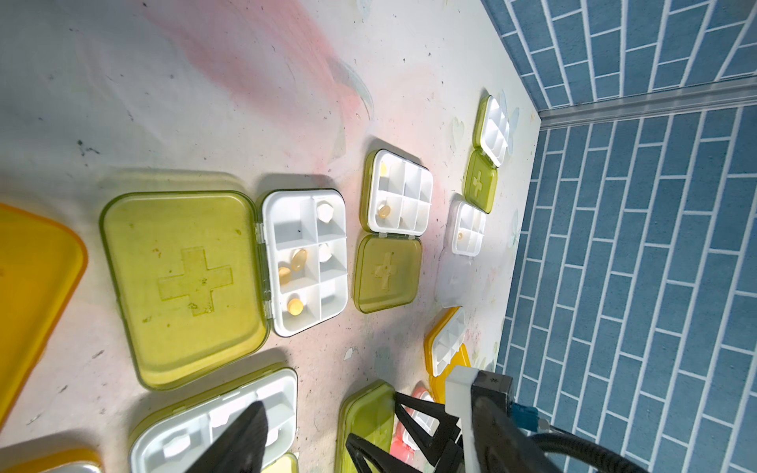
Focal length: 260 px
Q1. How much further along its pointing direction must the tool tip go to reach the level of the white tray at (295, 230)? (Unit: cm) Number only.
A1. 10.2

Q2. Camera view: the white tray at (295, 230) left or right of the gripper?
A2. left

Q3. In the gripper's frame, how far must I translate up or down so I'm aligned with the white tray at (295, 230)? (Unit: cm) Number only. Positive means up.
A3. 2.1

